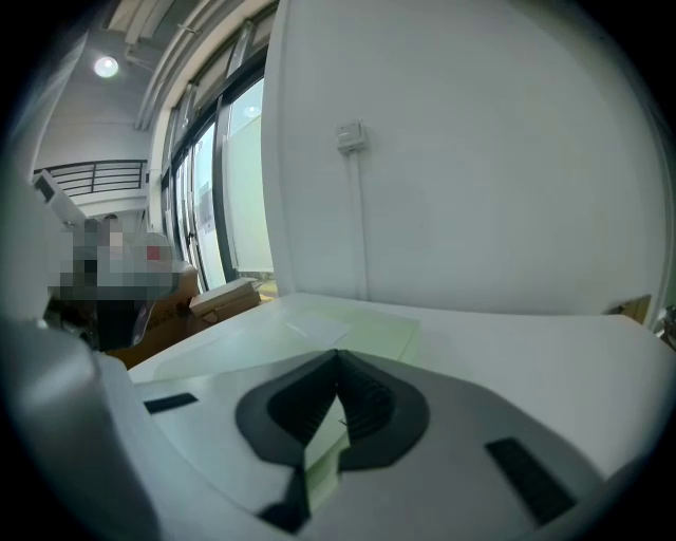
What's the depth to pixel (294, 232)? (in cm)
about 56.3 centimetres
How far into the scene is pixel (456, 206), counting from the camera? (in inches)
about 13.3 inches
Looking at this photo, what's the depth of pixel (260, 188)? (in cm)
about 102.5 centimetres
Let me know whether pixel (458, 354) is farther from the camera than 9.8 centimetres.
yes
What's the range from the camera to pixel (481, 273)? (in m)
about 0.343 metres
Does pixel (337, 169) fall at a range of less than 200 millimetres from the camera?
no
